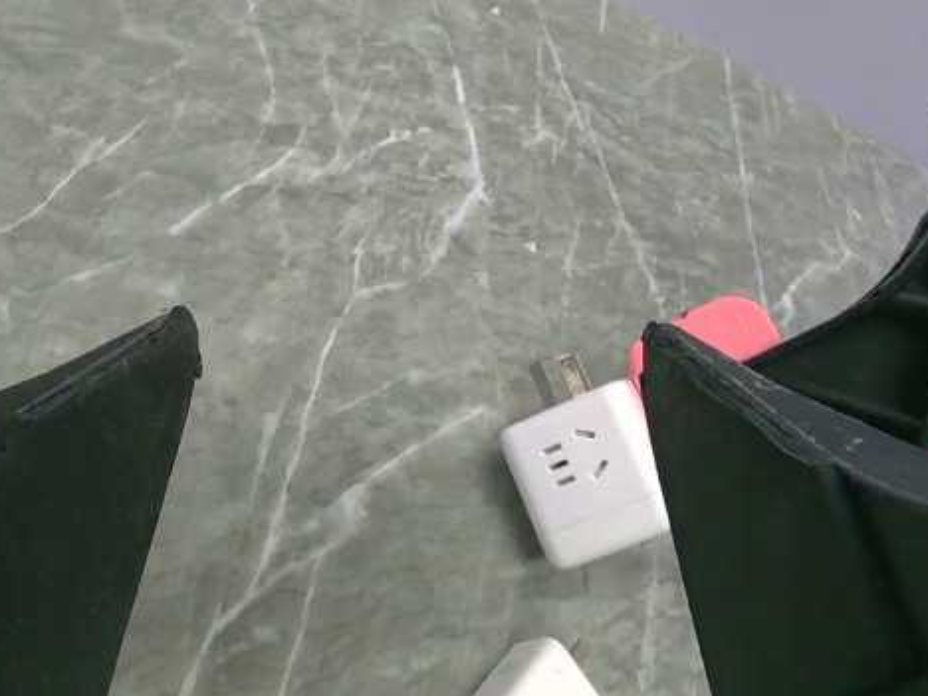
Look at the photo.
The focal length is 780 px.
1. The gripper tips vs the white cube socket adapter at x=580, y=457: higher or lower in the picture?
higher
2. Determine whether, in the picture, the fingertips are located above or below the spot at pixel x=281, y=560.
above
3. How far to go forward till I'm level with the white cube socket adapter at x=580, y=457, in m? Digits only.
0.045
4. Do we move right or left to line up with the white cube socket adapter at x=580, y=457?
right
